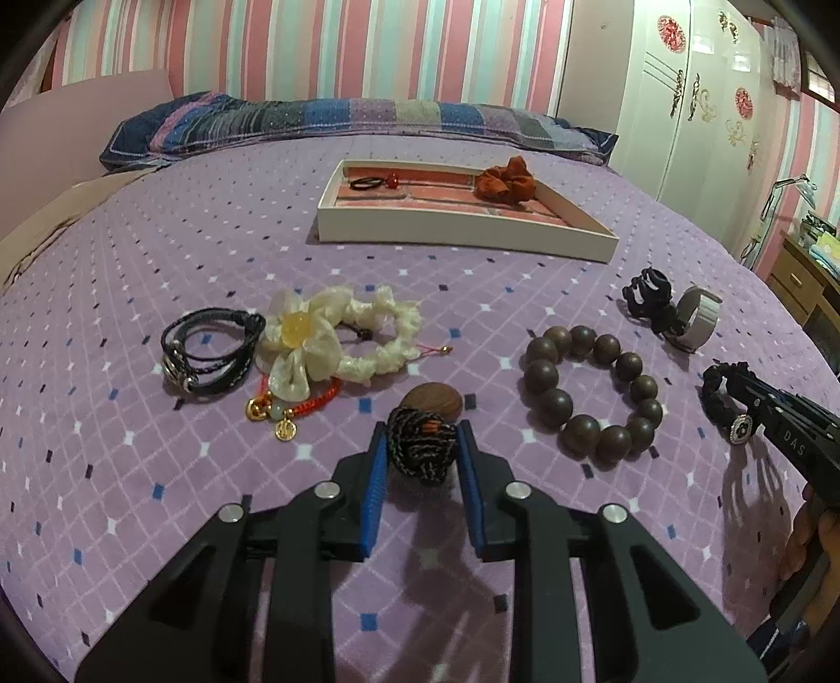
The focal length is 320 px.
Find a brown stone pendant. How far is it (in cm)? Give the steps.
Location: (432, 402)
Opposite edges: (409, 391), (463, 407)
Apparent size = sqrt((463 - 409)**2 + (407 - 391)**2) = 56 px
Actual size ~ 2.5 cm
Distance from the camera = focal length * actual size / apparent size = 320 * 2.5 / 56 = 14.3 cm
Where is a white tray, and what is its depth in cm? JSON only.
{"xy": [462, 238], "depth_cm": 29.5}
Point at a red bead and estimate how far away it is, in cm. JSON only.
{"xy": [393, 180], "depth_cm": 42.0}
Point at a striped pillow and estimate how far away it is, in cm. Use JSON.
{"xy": [341, 117], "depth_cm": 89.5}
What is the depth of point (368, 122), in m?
0.92
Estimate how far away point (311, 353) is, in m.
0.14
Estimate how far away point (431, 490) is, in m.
0.12
